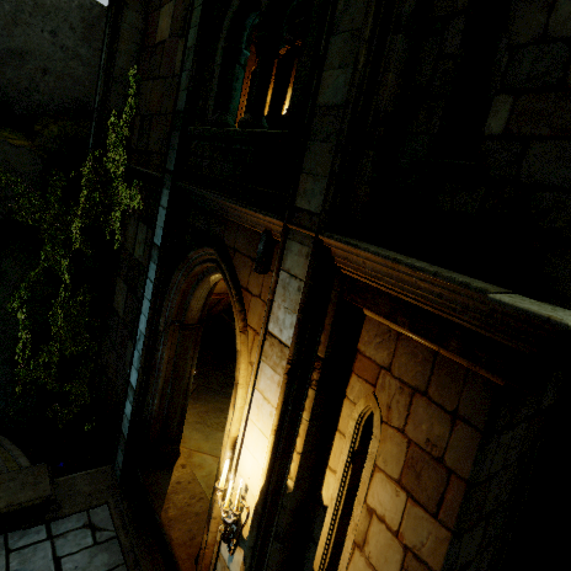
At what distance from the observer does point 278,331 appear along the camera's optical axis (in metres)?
3.97

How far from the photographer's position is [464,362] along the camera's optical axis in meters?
2.82

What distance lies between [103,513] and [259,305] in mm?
5152

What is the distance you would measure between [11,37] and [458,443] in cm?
1372

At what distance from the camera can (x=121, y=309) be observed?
9.25 metres

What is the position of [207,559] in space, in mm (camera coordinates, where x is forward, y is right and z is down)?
(5291, -916, 3292)

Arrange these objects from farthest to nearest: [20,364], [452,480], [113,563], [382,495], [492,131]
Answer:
[20,364] > [113,563] > [382,495] > [452,480] > [492,131]

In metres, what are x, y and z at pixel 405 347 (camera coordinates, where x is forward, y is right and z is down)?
(3.24, 1.00, 0.50)

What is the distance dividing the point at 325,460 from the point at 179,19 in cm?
790

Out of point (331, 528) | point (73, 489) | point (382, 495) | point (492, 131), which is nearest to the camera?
point (492, 131)

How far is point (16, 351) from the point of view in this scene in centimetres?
1010

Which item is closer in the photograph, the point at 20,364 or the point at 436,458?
the point at 436,458

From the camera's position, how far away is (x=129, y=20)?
28.7 ft

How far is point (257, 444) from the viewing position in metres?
4.22

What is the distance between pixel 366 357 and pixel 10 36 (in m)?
12.8

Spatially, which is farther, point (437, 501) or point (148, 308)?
point (148, 308)

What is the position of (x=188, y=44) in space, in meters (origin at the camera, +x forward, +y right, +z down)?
(6.15, -1.56, -3.90)

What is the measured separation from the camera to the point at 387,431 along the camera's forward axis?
341cm

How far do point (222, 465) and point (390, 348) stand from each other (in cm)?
291

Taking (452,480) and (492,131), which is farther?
(452,480)

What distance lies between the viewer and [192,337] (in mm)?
6977

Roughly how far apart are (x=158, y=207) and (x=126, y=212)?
2.93m

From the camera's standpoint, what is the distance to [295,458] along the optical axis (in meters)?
4.00
